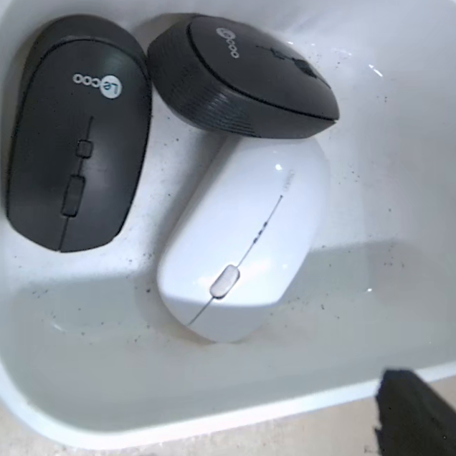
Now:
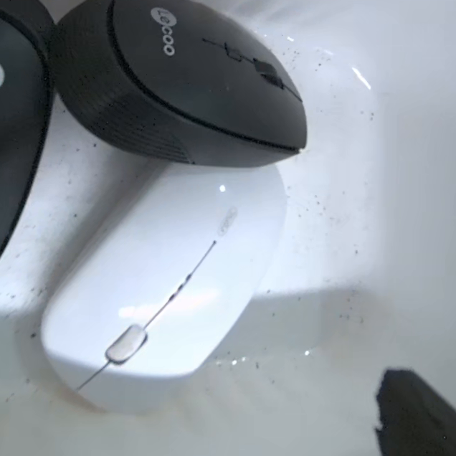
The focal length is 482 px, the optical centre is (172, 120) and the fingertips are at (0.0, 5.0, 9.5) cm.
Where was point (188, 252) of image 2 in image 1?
[262, 205]
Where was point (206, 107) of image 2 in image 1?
[267, 92]
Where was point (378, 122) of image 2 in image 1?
[392, 103]
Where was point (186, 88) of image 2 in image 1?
[251, 79]
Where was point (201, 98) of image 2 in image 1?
[262, 86]
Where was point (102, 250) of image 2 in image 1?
[196, 212]
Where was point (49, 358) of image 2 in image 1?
[166, 301]
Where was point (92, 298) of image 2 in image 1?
[194, 249]
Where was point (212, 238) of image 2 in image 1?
[279, 193]
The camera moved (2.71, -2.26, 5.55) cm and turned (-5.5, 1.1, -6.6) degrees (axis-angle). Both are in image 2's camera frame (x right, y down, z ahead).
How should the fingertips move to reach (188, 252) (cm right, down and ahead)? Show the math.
Same point in image 1: (262, 205)
Lens distortion: small
With the camera's turn undone = (262, 205) rotated by (5.5, -1.1, 6.6) degrees = (244, 167)
Shift in y = 167 − 252 = -85 px
Pixels from centre = 167 − 120 = 47 px
Depth = (focal length × move down − pixels from centre × move ahead) / shift = (482 × (-2.26) − 47 × 5.55) / (-85) = (-1089.32 − 260.85) / (-85) = -1350.17 / (-85) = 15.9 cm
Right of the camera ≈ 0.5 cm
Down from the camera ≈ 4.1 cm
From the fingertips = (right, down, depth) − fingertips = (0.5, 4.1, 15.9) − (0.0, 5.0, 9.5) = (0.5, -0.9, 6.4) cm
Between the fingers? no
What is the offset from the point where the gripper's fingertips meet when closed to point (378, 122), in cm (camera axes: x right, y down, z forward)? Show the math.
Same point in image 1: (392, 103)
Lens distortion: small
With the camera's turn undone = (392, 103) rotated by (5.5, -1.1, 6.6) degrees = (385, 82)
Shift in y = 82 − 122 = -40 px
Pixels from centre = 82 − 120 = -38 px
Depth = (focal length × move down − pixels from centre × move ahead) / shift = (482 × (-2.26) − (-38) × 5.55) / (-40) = (-1089.32 − (-210.9)) / (-40) = -878.42 / (-40) = 22.0 cm
Right of the camera = (x − centre x) × depth / focal length = (378 − 172) × 22.0 / 482 = 9.4 cm
Down from the camera = (y − centre y) × depth / focal length = (122 − 120) × 22.0 / 482 = 0.1 cm
From the fingertips = (right, down, depth) − fingertips = (9.4, 0.1, 22.0) − (0.0, 5.0, 9.5) = (9.4, -4.9, 12.5) cm
Between the fingers? no
